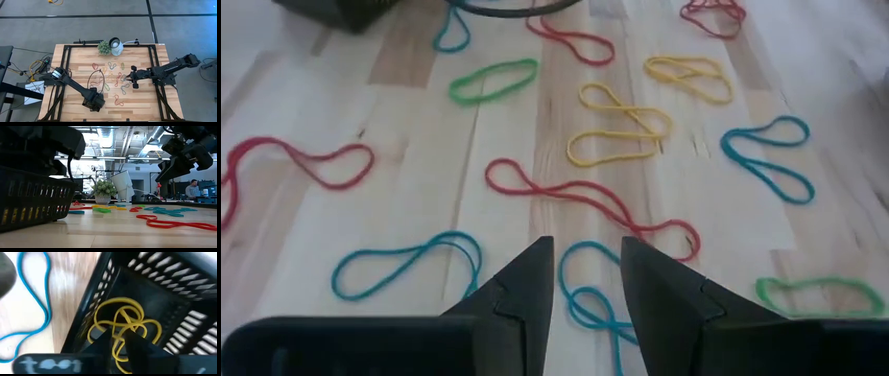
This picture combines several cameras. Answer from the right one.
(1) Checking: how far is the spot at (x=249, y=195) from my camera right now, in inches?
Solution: 8.0 in.
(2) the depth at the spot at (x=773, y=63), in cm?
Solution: 31.8 cm.
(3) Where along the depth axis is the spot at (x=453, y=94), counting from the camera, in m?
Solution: 0.259 m.
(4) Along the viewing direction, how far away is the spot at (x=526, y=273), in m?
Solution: 0.076 m.
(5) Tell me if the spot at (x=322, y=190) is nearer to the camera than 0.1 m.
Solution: No.
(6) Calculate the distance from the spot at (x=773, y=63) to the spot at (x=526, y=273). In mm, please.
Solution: 350 mm.
